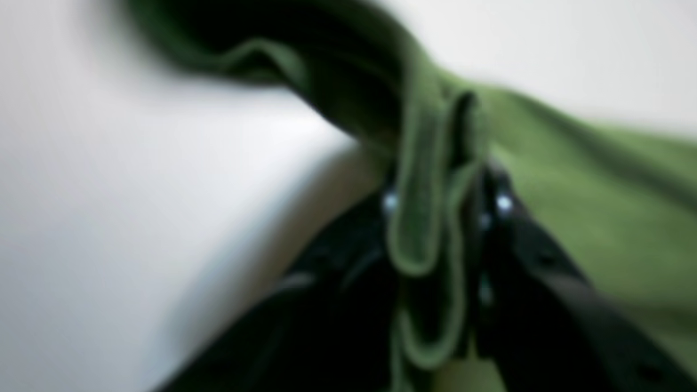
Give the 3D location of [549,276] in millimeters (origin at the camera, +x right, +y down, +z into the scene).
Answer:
(34, 14, 77)

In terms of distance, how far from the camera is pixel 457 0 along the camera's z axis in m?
0.235

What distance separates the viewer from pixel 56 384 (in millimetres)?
172

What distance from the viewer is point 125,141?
0.205 metres

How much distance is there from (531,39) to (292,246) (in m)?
0.150

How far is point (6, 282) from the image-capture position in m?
0.185

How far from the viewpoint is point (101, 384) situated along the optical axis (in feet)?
0.561

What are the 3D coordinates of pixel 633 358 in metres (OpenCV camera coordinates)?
(0.038, 0.022, 0.058)

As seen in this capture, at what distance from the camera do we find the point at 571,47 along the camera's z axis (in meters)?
0.225

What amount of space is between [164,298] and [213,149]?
0.195 ft

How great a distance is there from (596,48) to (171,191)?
20.4 cm

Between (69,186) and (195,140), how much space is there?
4.6 centimetres

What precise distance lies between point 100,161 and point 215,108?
46mm

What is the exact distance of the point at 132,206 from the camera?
0.195 meters

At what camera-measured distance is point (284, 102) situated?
21.3 cm

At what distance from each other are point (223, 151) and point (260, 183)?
2.0 centimetres

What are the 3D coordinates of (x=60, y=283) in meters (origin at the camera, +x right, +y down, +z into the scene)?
(-0.097, 0.030, 0.185)

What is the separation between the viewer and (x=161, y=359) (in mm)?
174
